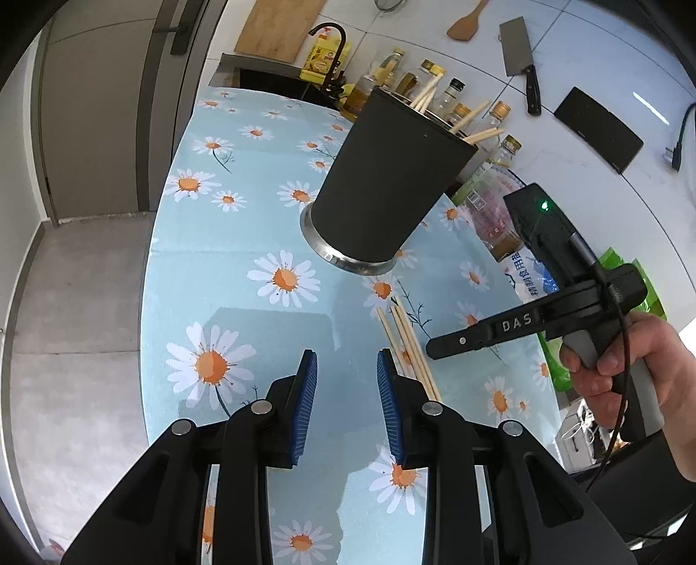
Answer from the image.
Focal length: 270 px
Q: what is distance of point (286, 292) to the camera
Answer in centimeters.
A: Around 22 centimeters.
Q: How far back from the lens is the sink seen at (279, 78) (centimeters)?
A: Around 78 centimeters.
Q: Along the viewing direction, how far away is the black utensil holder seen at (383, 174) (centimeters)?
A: Around 20 centimeters.
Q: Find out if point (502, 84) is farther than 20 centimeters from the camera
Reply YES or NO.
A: YES.
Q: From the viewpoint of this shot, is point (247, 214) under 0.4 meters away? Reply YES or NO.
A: YES.
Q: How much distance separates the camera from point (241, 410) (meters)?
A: Around 0.08 meters.
